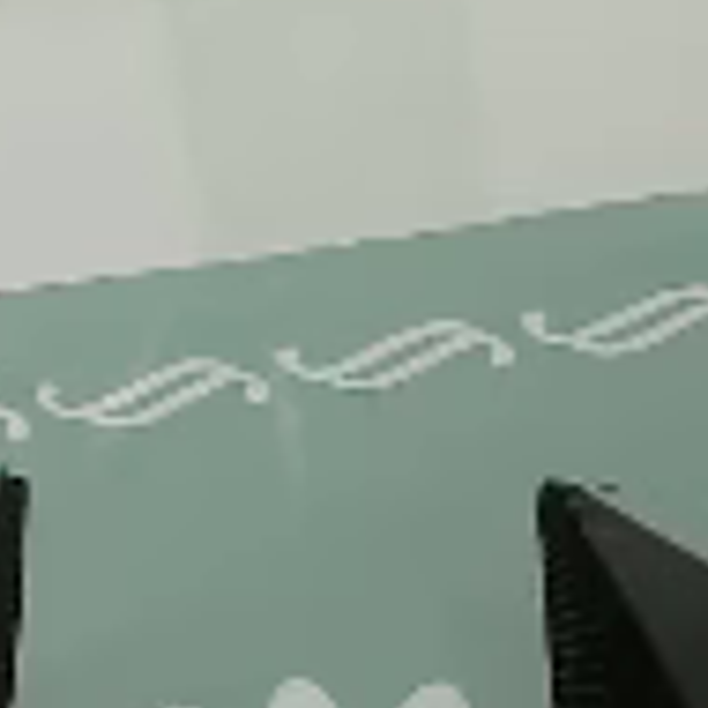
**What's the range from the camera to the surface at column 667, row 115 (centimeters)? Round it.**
Close to 24 centimeters.

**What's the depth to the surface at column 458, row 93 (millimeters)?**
236 millimeters.

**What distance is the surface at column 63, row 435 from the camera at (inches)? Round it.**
Close to 10 inches.

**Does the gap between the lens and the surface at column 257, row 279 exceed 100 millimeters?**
yes

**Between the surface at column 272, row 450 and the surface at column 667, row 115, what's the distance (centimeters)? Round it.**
That's roughly 7 centimeters.

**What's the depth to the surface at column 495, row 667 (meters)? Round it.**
Close to 0.28 meters.

